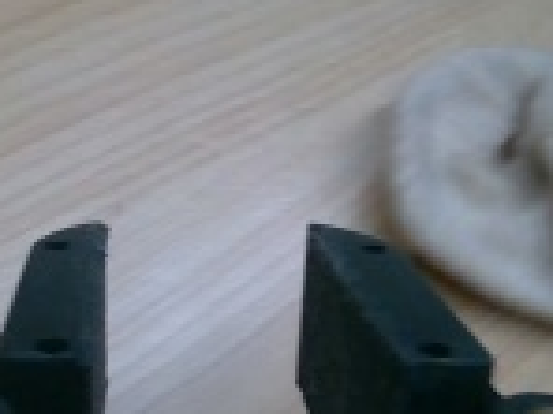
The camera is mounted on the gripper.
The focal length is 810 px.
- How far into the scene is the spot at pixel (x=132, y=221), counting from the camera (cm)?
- The camera is 16.9 cm from the spot at pixel (x=132, y=221).
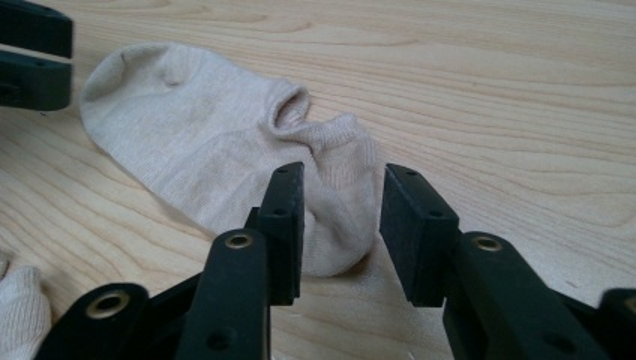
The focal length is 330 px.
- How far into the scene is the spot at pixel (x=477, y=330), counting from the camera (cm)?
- The camera is 6.2 cm from the spot at pixel (x=477, y=330).
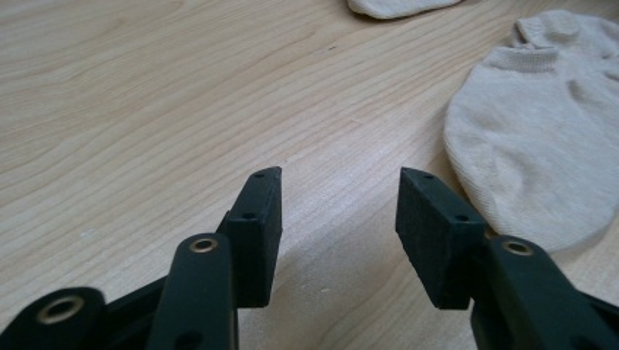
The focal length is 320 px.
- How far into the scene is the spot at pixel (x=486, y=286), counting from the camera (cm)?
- The camera is 6.6 cm from the spot at pixel (x=486, y=286).
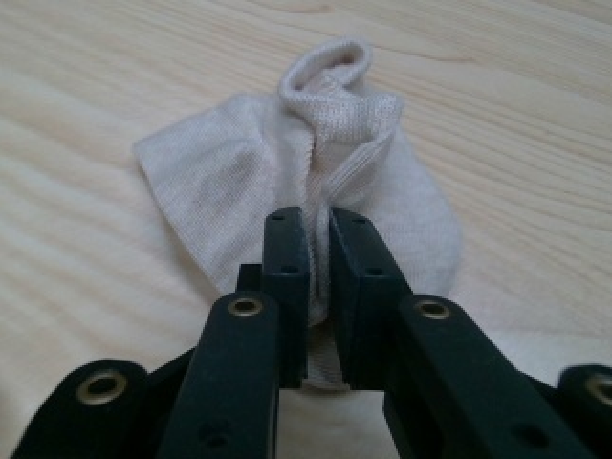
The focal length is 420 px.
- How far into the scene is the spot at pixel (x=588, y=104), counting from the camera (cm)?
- The camera is 17.0 cm from the spot at pixel (x=588, y=104).
